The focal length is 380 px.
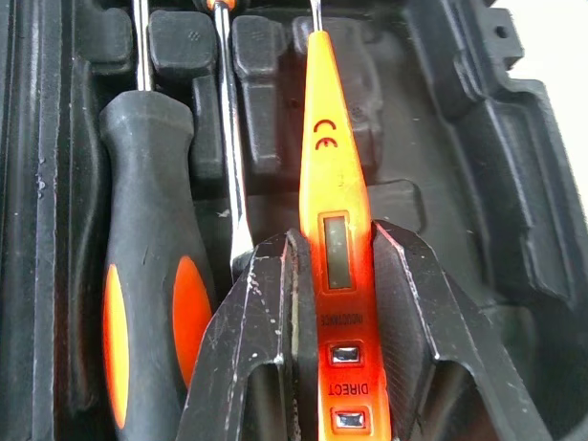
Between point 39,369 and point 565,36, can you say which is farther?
point 565,36

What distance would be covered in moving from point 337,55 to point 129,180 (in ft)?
0.232

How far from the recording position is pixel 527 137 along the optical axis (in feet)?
0.378

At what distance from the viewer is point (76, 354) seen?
81mm

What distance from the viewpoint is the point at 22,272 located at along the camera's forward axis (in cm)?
8.0

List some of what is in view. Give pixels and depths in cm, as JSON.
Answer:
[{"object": "black-orange handle", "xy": [145, 308], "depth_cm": 8.1}, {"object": "thin shaft", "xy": [227, 136], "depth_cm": 10.6}, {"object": "small orange tester pen", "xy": [332, 232], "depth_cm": 9.2}]

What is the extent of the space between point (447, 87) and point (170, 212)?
10.2 cm

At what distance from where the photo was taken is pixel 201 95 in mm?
108

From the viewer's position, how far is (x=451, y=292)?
0.219 ft

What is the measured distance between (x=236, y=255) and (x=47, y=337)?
0.045m

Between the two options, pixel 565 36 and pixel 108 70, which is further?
pixel 565 36

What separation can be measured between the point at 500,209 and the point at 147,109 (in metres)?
0.107

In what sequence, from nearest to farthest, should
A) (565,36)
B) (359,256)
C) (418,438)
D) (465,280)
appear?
(418,438)
(359,256)
(465,280)
(565,36)

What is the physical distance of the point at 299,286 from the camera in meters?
0.075

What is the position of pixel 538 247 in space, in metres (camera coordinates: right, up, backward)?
(0.071, -0.008, -0.108)

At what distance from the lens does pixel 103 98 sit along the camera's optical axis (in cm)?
10.3

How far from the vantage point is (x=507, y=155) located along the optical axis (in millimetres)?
116

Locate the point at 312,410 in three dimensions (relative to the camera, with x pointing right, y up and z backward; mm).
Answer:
(3, -31, -61)
